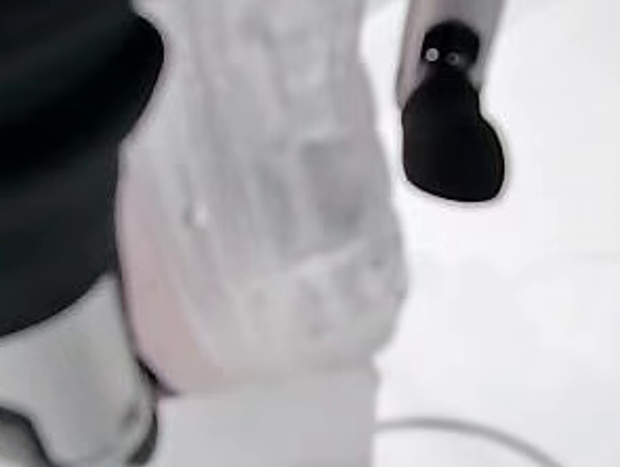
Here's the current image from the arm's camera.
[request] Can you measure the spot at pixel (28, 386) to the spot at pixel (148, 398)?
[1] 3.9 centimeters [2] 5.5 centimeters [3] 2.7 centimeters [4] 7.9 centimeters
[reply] [3]
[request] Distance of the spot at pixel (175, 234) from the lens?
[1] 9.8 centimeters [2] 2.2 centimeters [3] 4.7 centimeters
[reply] [1]
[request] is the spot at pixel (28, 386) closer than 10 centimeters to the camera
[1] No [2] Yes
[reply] [2]
